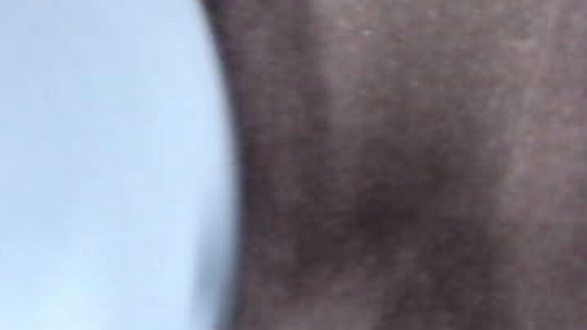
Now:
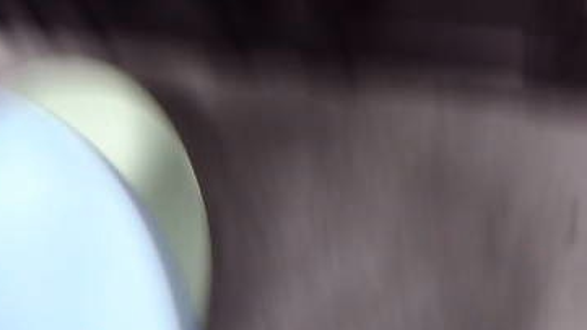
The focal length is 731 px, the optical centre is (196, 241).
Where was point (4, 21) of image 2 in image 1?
out of view
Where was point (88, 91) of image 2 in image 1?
out of view
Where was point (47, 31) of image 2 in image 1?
out of view
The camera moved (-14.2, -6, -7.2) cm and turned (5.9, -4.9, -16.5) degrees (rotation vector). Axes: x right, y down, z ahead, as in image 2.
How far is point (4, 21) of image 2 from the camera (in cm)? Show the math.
In image 1: out of view, so can't triangulate
Depth by eye ≈ 42.3 cm
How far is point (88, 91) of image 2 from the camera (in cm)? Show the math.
In image 1: out of view, so can't triangulate
Depth by eye ≈ 40.0 cm
